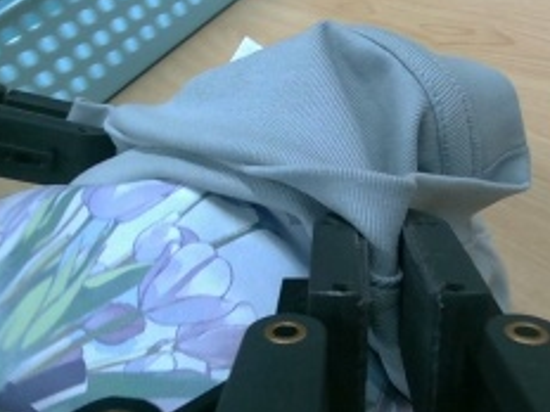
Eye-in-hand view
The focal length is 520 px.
Is point (515, 254) or point (257, 216) the nearer one?
[1] point (515, 254)
[2] point (257, 216)
Answer: 2
What's the distance to point (354, 197) from the camera position?
[1] 6 centimetres
[2] 23 centimetres
[3] 9 centimetres
[4] 14 centimetres
Answer: 3
Point (513, 233) is it farther from camera than point (72, 62)?
[1] Yes
[2] No
Answer: 2
farther from camera: point (290, 339) or point (164, 204)?
[1] point (290, 339)
[2] point (164, 204)
Answer: 2
